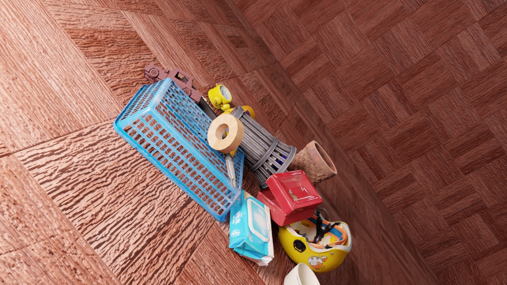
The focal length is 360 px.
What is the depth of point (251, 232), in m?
0.920
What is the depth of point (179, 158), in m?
0.893
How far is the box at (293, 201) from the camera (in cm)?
107.8
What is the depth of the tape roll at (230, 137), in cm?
89.7
